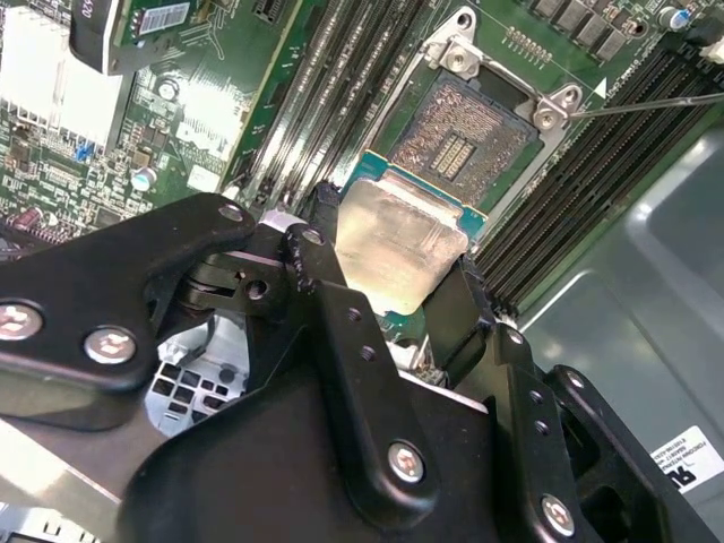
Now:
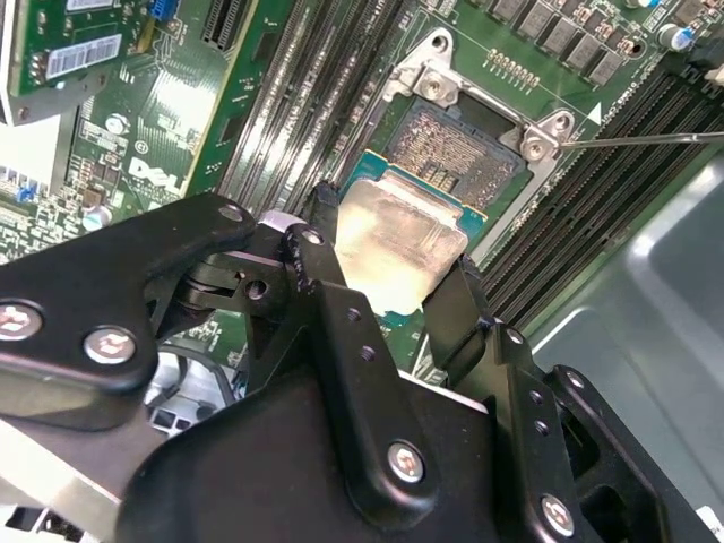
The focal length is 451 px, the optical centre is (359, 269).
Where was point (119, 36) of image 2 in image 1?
[188, 4]
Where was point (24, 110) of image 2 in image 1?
[116, 62]
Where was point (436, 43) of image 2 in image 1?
[460, 21]
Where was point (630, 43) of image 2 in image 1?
[634, 24]
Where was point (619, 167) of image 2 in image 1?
[621, 138]
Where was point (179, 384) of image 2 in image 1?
[205, 345]
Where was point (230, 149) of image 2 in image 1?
[273, 114]
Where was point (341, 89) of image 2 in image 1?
[374, 61]
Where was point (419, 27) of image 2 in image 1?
[446, 5]
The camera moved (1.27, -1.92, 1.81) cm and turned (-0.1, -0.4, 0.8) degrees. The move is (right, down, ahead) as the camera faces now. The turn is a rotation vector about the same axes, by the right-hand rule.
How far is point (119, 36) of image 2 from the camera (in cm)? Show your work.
Match in image 1: (188, 4)
Lens distortion: small
Without the rotation = (188, 4) rotated by (0.1, 0.4, -0.8) degrees = (188, 6)
Shift in x = 188 - 119 = 69 px
Pixels from centre = 188 - 359 = -171 px
Depth = (focal length * move right - pixels from centre * move ahead) / shift = (451 * 1.27 - (-171) * 1.81) / 69 = (572.77 - (-309.51)) / 69 = 882.28 / 69 = 12.8 cm
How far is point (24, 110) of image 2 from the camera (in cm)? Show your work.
Match in image 1: (116, 62)
Lens distortion: small
Without the rotation = (116, 62) rotated by (0.1, 0.4, -0.8) degrees = (117, 65)
Shift in x = 117 - 24 = 93 px
Pixels from centre = 117 - 359 = -242 px
Depth = (focal length * move right - pixels from centre * move ahead) / shift = (451 * 1.27 - (-242) * 1.81) / 93 = (572.77 - (-438.02)) / 93 = 1010.79 / 93 = 10.9 cm
